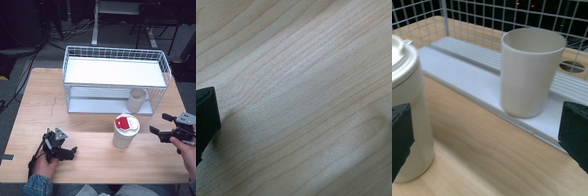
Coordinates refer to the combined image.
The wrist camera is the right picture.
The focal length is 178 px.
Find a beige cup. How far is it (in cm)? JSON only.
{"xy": [531, 71], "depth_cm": 20.0}
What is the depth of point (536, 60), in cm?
18.9
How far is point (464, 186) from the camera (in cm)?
20.1
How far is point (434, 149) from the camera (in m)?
0.225
